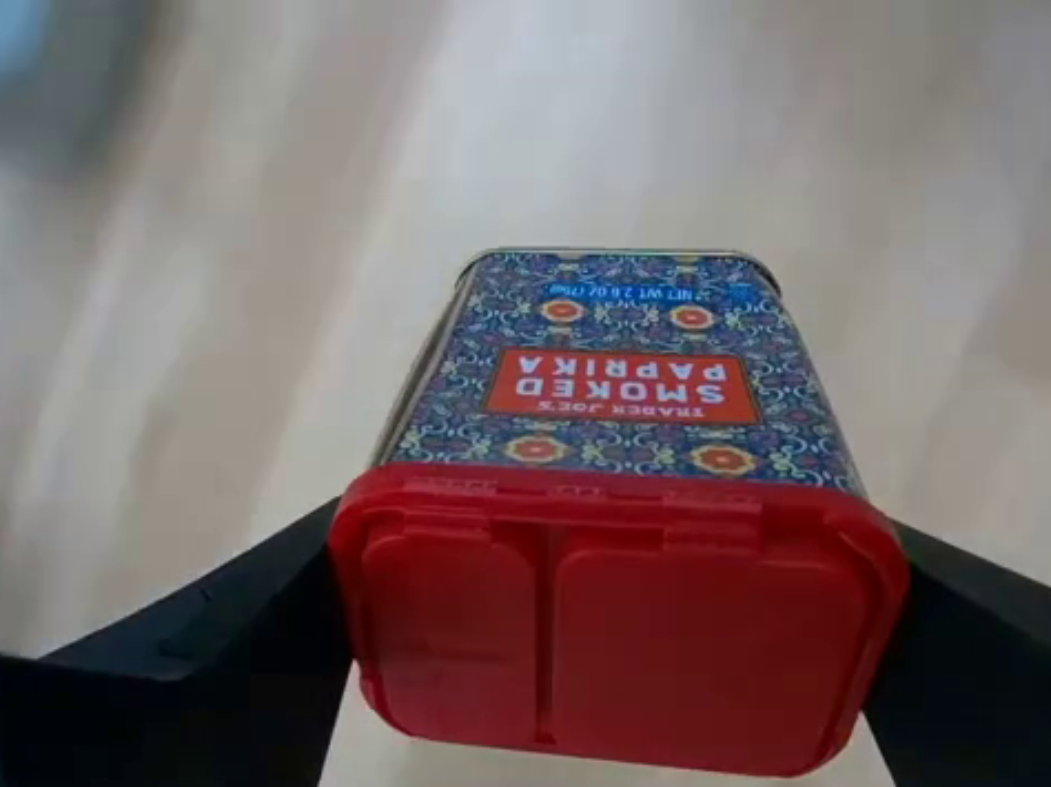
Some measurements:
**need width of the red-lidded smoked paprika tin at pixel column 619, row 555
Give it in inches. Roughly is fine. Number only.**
2

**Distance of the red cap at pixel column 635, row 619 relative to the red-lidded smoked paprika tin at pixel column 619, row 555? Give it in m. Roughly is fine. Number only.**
0.01

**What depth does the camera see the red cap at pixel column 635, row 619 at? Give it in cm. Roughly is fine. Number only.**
9

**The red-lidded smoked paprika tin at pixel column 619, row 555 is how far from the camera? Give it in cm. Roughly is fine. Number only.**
8

